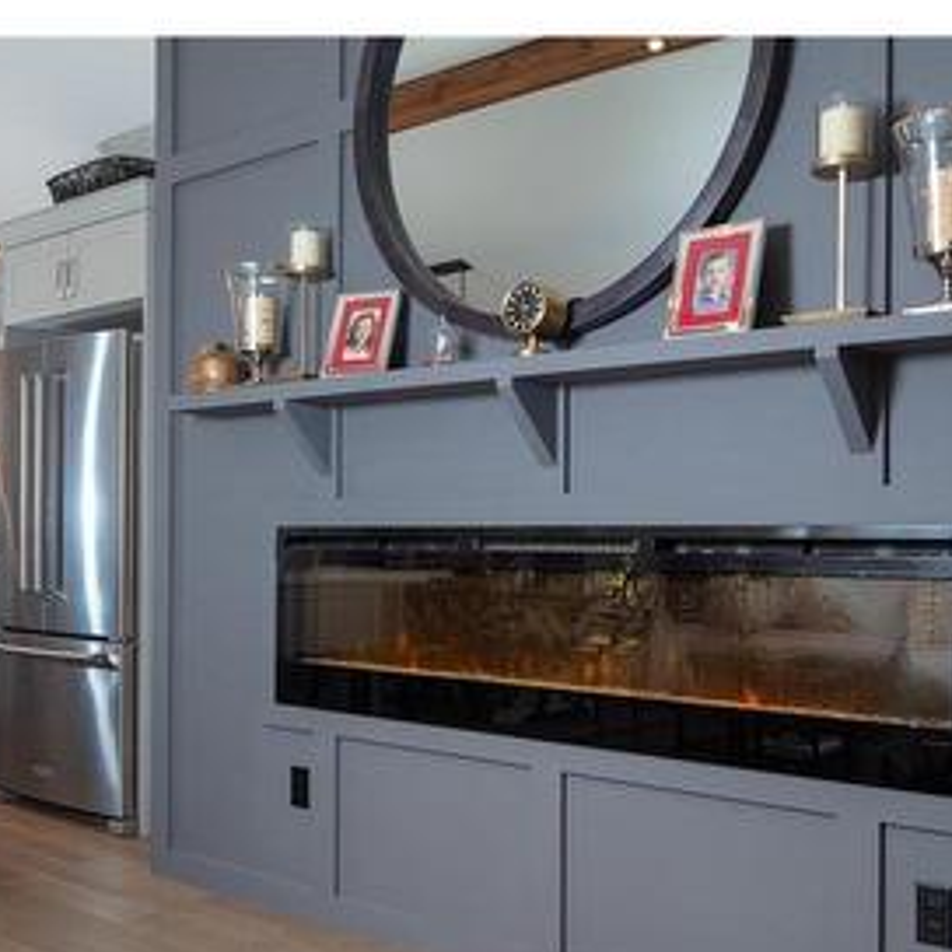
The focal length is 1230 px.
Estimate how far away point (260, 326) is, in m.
3.320
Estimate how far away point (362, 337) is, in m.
3.133
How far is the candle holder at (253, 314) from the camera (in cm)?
334.0
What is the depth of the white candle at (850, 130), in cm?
225.4
